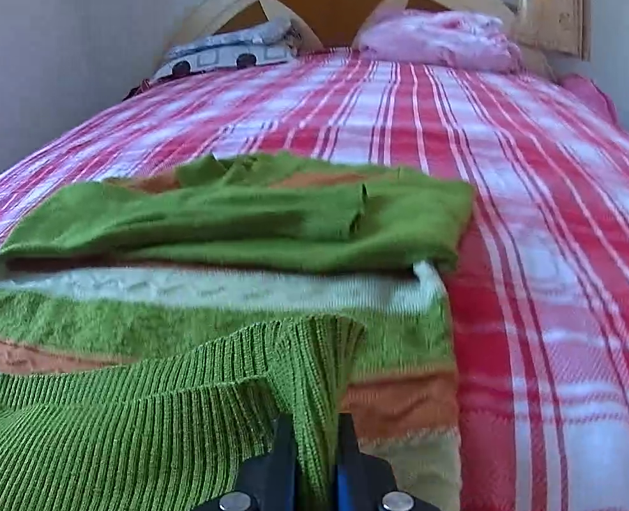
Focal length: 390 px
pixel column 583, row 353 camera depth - 17.1 cm
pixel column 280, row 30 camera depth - 144.7 cm
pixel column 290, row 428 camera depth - 9.7 cm
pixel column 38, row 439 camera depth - 12.4 cm
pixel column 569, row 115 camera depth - 67.0 cm
